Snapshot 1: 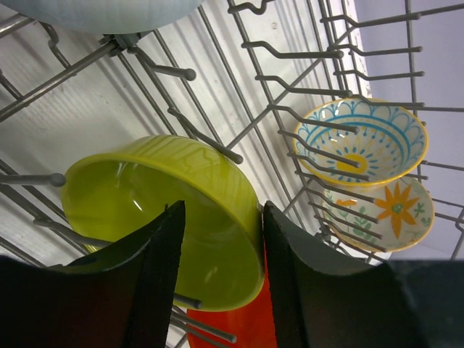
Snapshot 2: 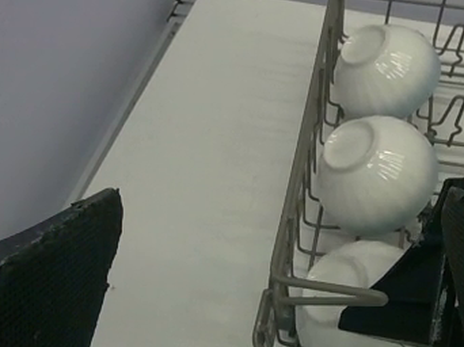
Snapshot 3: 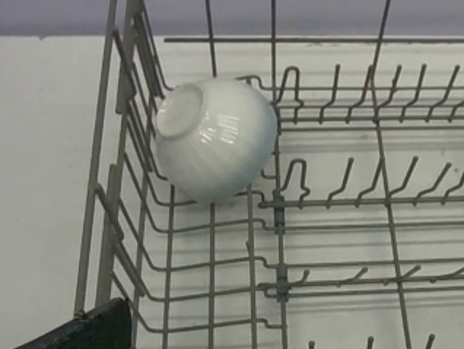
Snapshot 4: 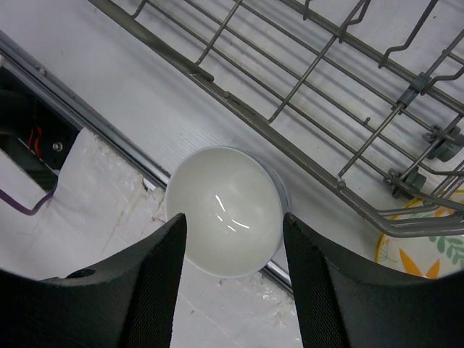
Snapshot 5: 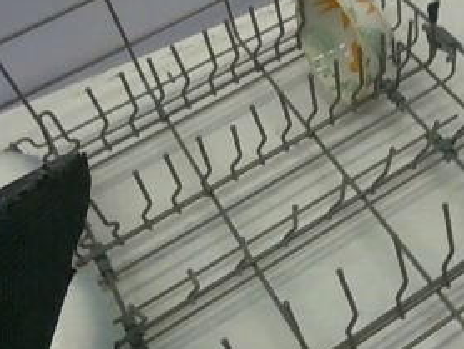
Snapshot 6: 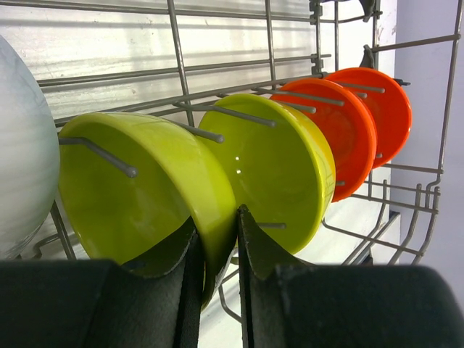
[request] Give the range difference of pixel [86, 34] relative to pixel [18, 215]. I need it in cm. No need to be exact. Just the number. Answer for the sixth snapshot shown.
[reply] 9
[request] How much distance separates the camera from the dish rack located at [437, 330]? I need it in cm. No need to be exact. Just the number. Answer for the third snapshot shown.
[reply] 49
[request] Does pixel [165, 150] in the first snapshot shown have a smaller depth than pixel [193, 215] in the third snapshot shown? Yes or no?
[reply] Yes.
